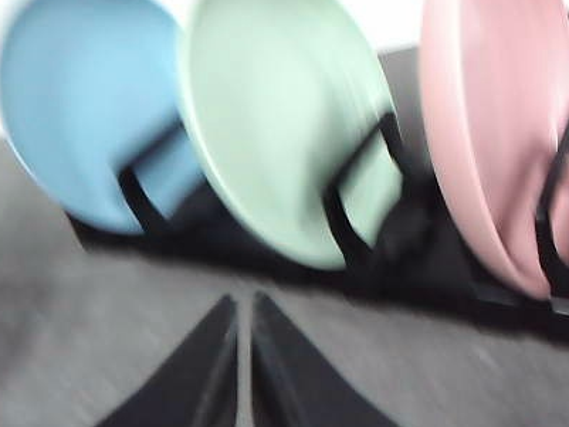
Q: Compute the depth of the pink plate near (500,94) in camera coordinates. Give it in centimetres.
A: I'd say 35.3cm.
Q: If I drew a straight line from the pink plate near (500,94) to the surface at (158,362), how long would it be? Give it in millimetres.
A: Best guess: 237mm.
